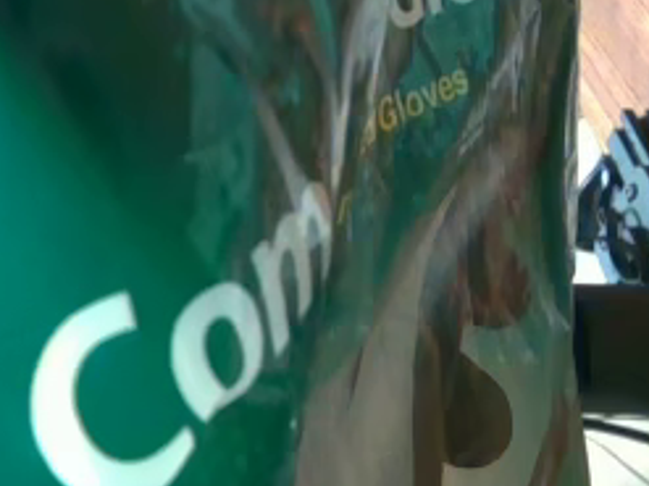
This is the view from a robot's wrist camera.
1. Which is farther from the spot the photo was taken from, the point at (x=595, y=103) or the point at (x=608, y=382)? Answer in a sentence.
Between the point at (x=595, y=103) and the point at (x=608, y=382), the object deeper in the scene is the point at (x=595, y=103).
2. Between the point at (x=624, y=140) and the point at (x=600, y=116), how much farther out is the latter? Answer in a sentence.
From the viewpoint, the point at (x=600, y=116) is farther than the point at (x=624, y=140) by approximately 76 millimeters.
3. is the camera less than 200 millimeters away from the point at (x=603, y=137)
no
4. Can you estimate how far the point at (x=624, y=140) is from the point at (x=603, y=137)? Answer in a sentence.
The point at (x=603, y=137) and the point at (x=624, y=140) are 73 millimeters apart.
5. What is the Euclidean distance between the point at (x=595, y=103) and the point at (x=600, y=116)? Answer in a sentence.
A string stretched from the point at (x=595, y=103) to the point at (x=600, y=116) would measure 10 millimeters.
